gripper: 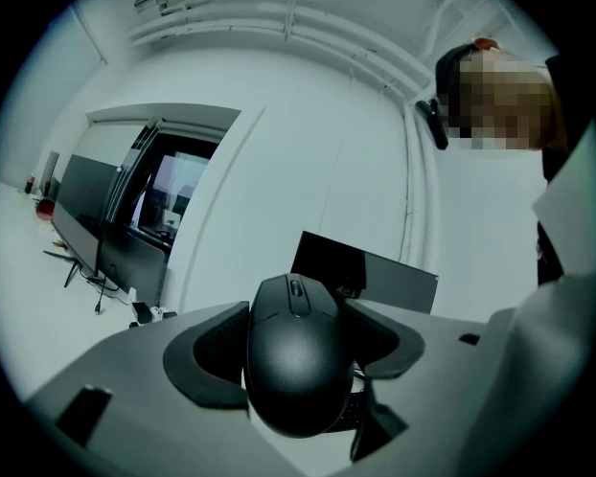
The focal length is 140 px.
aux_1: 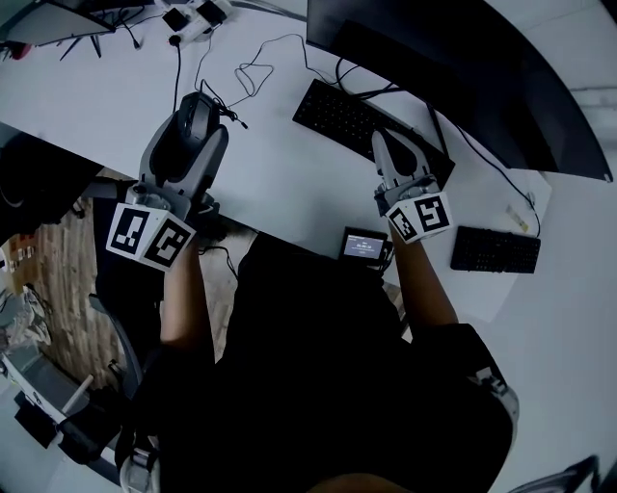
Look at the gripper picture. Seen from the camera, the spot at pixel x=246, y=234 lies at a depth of 0.56 m.
